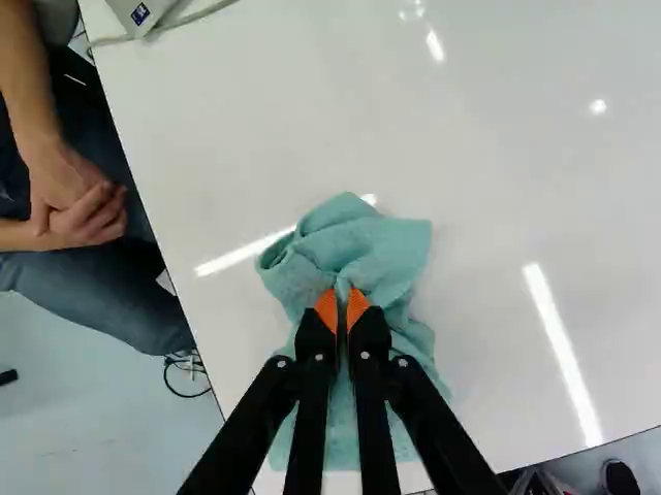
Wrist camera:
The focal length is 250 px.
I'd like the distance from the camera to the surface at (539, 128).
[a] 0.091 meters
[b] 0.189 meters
b
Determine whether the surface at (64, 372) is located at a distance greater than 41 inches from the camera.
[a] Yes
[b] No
a
